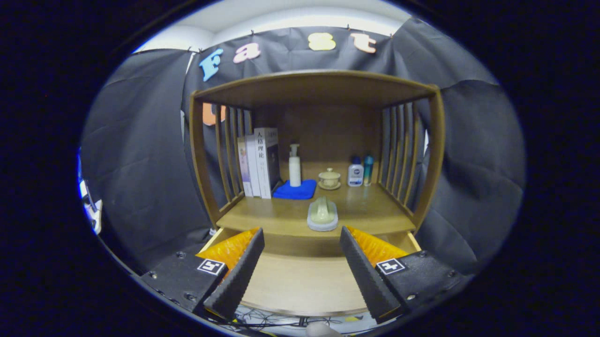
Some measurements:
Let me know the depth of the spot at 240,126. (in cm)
48.5 cm.
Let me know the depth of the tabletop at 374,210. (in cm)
39.6 cm.
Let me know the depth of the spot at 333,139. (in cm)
58.1 cm.
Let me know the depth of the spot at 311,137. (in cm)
58.8 cm.
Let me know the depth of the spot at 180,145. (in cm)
86.0 cm.
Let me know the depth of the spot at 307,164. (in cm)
62.4 cm.
